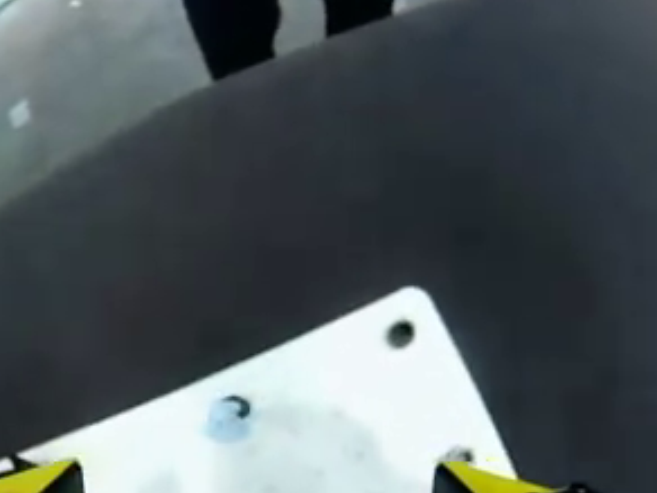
* **viewer distance to the flat white stand board near (x=358, y=426):** 19.1 centimeters
* **Euclidean distance the flat white stand board near (x=358, y=426) to the small blue earbud near (x=235, y=417):** 5.4 centimeters
* **the small blue earbud near (x=235, y=417) distance from lens:** 19.4 centimeters
* **farther from viewpoint the spot at (x=574, y=460) vs the spot at (x=518, y=320):** the spot at (x=518, y=320)
* **lens-to-spot at (x=471, y=158) distance:** 25.1 centimeters
* **nearer item, the spot at (x=181, y=404) vs the spot at (x=541, y=32):** the spot at (x=181, y=404)
* **depth to the spot at (x=102, y=417):** 21.0 centimeters
